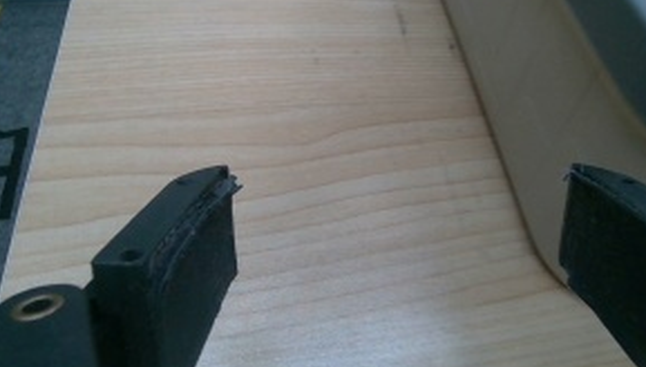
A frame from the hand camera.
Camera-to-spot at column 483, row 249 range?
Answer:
The camera is 16.3 cm from the spot at column 483, row 249.
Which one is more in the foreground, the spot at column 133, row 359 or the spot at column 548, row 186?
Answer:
That's the spot at column 133, row 359.
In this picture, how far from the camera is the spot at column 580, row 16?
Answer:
About 11.3 cm from the camera.
